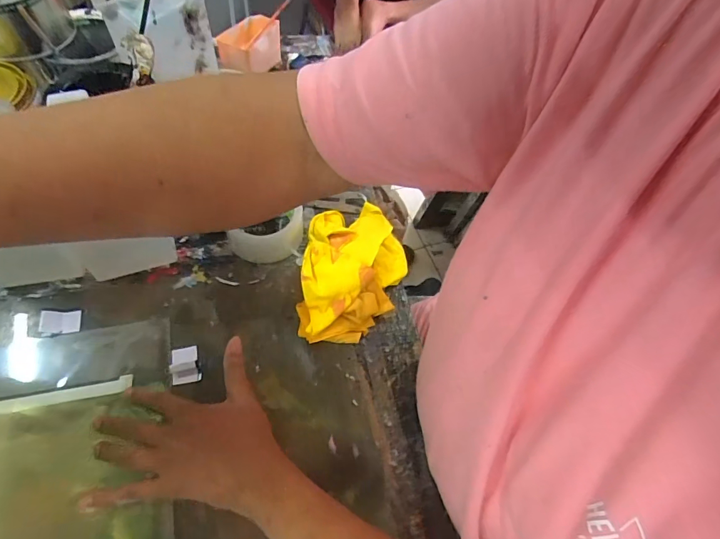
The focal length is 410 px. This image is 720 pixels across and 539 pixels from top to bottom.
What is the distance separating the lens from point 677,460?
0.594ft

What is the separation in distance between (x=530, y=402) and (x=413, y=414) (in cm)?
20.8

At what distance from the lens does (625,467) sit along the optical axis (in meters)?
0.199

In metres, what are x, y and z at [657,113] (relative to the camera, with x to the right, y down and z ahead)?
(0.135, -0.071, 0.190)

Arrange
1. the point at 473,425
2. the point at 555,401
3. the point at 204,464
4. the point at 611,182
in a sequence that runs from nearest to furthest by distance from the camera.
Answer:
the point at 611,182
the point at 555,401
the point at 473,425
the point at 204,464

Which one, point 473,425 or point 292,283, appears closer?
point 473,425

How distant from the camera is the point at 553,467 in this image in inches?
9.15

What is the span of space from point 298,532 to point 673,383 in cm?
27.6

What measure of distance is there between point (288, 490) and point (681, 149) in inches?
13.80

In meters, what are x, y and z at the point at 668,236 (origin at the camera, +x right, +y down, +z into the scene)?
(0.143, -0.015, 0.194)

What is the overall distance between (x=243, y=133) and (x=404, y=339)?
32.6 cm

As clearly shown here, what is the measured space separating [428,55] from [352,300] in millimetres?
283

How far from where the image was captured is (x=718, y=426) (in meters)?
0.172

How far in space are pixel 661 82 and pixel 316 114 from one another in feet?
0.567

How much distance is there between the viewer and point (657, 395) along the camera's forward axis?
0.192 m

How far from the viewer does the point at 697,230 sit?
0.185 metres

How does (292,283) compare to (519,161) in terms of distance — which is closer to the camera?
(519,161)

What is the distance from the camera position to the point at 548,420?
0.785ft

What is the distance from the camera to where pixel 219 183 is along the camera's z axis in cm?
22.8

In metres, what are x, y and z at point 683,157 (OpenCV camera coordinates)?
(0.144, -0.050, 0.187)

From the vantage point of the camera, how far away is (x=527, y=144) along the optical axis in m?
0.241

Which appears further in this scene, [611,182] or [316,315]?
[316,315]

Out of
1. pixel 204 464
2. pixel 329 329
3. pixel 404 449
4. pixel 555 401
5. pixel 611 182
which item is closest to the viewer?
pixel 611 182
